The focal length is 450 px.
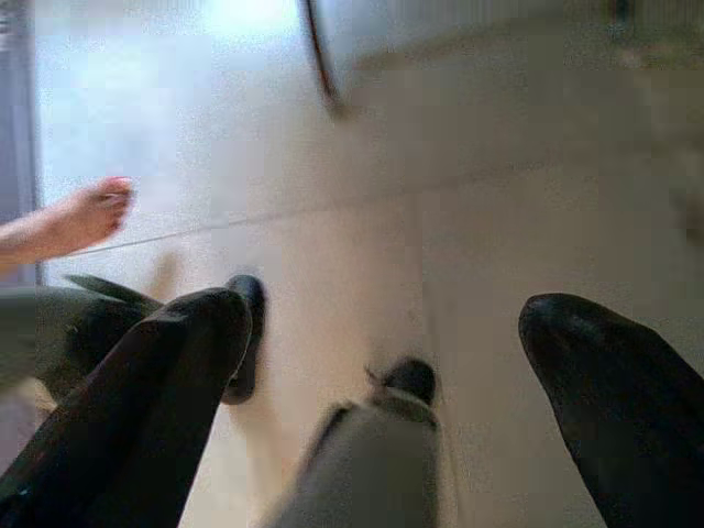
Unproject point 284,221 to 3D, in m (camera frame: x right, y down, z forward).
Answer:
(-0.102, -0.058, 0.678)

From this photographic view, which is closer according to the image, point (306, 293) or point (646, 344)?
point (646, 344)

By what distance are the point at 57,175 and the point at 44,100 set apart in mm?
152

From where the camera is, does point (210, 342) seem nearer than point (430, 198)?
Yes

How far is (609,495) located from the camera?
7.3cm

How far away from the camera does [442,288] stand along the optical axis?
2.025 ft

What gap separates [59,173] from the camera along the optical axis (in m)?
0.80

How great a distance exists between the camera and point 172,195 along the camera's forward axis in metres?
0.73

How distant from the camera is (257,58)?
28.18 inches

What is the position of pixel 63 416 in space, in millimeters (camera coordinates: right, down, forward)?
(-40, 22, 61)

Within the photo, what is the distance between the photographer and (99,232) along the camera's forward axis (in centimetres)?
60.0

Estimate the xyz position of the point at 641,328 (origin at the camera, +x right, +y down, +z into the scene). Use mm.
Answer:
(50, 12, 75)

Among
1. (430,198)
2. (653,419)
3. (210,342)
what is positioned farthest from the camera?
(430,198)

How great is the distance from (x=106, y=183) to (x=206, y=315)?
2.026 feet

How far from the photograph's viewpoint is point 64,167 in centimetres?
79.5

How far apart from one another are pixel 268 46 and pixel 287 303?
41.4 cm

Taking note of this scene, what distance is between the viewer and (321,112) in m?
0.68

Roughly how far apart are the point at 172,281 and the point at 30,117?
0.43 m

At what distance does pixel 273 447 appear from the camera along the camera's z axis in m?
0.65

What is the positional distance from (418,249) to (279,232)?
212 mm

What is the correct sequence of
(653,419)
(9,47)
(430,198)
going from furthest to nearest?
(9,47), (430,198), (653,419)

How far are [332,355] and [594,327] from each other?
0.58m
